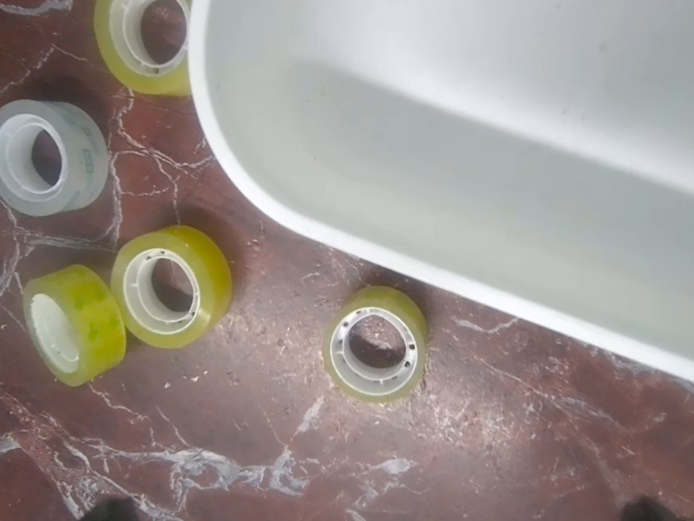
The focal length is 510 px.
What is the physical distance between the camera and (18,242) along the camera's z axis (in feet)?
0.84

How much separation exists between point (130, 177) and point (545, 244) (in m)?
0.18

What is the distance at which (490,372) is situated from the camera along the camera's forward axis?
219 millimetres

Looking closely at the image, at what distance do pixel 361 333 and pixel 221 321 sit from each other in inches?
2.58

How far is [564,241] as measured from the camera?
0.19 meters

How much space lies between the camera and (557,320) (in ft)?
0.46

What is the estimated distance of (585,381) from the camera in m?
0.21

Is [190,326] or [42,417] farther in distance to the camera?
[42,417]

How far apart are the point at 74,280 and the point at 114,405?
69 millimetres

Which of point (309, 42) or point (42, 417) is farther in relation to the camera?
point (42, 417)

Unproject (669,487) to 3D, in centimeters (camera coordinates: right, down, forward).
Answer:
(13.7, 8.9, 21.2)

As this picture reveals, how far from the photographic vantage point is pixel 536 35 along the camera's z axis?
18.1cm

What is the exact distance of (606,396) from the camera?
0.21 meters

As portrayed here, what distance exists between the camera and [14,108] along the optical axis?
0.22 meters

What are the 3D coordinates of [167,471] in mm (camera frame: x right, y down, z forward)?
(-89, 98, 267)

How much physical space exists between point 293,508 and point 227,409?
0.06m

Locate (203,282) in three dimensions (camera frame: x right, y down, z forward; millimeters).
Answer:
(-60, 8, 219)

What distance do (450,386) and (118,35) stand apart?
194 mm

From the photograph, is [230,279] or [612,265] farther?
[230,279]

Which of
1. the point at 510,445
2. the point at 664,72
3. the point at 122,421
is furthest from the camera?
the point at 122,421

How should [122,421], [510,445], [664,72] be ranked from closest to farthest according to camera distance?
[664,72], [510,445], [122,421]

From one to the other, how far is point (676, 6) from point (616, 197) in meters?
0.07

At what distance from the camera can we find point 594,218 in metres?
0.19
